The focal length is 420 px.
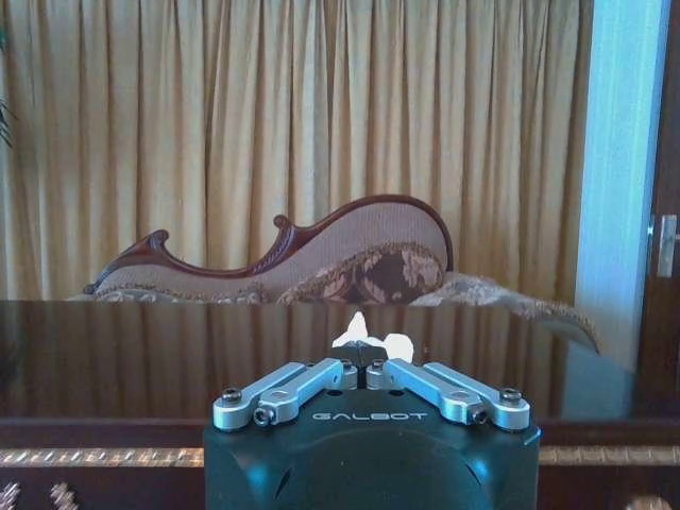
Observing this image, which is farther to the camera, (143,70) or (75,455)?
(143,70)

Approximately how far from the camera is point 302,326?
2.032 ft

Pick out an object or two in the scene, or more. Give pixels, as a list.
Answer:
- paper wad (361, 335)

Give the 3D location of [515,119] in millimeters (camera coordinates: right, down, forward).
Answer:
(1079, -825, 2470)

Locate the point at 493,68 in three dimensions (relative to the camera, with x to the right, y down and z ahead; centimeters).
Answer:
(94.8, -113.2, 247.2)

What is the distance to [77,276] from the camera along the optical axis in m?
2.446

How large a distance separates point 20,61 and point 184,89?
89.8 centimetres

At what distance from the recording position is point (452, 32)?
2.435 meters

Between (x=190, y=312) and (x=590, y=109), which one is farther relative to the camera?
(x=590, y=109)

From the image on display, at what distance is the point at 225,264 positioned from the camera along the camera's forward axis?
98.30 inches

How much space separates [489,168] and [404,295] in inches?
51.44

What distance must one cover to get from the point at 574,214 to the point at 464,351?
2.456m

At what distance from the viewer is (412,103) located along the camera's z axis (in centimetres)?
246.9

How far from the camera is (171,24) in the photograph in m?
2.333

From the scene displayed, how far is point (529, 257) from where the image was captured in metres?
2.587

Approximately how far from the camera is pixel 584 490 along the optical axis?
0.360 meters

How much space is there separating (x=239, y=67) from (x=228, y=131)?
0.367m

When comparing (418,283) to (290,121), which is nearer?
(418,283)
